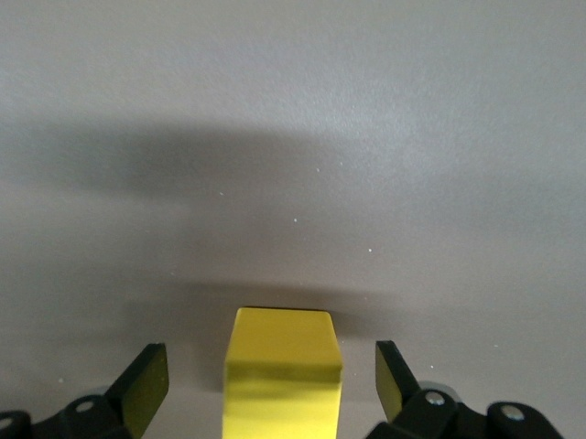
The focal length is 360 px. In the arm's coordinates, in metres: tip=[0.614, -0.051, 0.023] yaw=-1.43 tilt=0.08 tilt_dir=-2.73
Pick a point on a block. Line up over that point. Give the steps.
Block: pixel (285, 369)
Going straight down, the gripper lands at: (271, 349)
Error right in the image ≈ 0.005 m
Error up in the image ≈ 0.002 m
Image right, in the arm's axes = (cos(yaw), sin(yaw)) = (cos(-1.43), sin(-1.43)) = (0.140, -0.990)
Image up, in the arm's axes = (-sin(yaw), cos(yaw)) = (0.990, 0.140)
Move = error right × image right + error up × image up = 0.005 × (0.140, -0.990) + 0.002 × (0.990, 0.140) = (0.003, -0.005) m
New position = tip + move = (0.614, -0.051) + (0.003, -0.005) = (0.617, -0.056) m
Distance to move = √(0.003² + (-0.005)²) = 0.006 m
Lined up already (within 0.02 m)? 0.006 < 0.02, so yes
